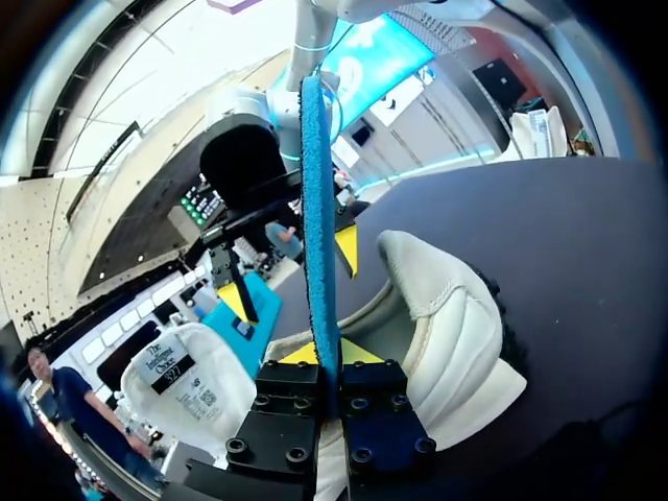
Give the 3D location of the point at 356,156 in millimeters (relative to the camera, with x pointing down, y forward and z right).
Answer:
(-2545, 5215, 625)

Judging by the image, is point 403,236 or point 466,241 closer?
point 403,236

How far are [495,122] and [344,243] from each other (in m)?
1.874

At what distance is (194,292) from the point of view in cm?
573.5

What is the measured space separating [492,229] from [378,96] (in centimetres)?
127.6

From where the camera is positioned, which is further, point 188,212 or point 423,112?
point 188,212

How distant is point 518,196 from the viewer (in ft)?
0.706

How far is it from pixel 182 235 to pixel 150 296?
2229 mm

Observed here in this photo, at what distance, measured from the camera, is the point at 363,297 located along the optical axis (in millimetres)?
341

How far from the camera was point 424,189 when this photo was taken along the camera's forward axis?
0.556 meters

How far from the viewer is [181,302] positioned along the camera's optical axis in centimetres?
520.8

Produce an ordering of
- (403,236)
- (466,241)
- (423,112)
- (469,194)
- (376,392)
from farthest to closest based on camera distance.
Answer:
(423,112) > (469,194) > (466,241) > (403,236) > (376,392)

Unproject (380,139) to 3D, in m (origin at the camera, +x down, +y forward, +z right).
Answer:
(-2.597, 4.362, 1.082)

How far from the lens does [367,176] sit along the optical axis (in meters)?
5.450

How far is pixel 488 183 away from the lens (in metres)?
0.305

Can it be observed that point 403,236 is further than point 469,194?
No

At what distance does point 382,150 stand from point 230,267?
5.226m

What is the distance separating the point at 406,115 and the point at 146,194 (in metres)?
6.567

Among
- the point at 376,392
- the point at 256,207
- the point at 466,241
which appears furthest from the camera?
the point at 466,241

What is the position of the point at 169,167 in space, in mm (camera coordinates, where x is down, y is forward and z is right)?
(-2387, 4429, -4387)

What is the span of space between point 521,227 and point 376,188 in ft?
17.889

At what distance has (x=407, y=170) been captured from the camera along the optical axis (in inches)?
177.41

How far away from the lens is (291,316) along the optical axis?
51.2 cm
